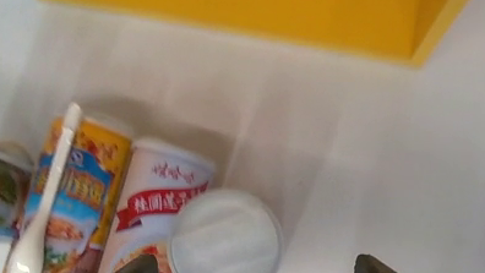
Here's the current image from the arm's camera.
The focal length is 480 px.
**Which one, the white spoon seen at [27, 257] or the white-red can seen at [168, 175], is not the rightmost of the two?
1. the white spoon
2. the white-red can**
1. the white spoon

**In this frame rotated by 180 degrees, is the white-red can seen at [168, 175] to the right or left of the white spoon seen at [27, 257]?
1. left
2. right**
1. left

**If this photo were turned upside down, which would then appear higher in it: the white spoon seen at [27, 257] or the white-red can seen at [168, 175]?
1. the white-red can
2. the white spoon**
2. the white spoon

